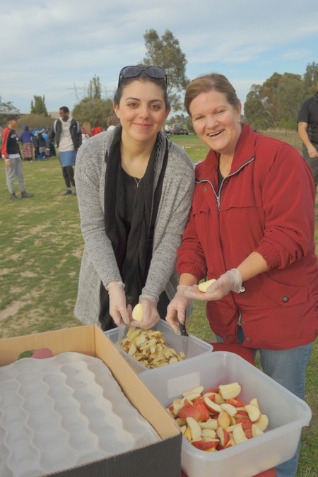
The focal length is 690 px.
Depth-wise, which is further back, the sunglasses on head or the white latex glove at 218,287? sunglasses on head
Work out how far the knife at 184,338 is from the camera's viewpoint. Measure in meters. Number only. 2.02
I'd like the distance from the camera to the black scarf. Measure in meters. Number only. 2.19
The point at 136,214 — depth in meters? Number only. 2.18
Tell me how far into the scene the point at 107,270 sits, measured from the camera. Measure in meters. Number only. 2.10
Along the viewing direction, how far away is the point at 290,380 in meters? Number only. 2.02
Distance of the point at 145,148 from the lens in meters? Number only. 2.19
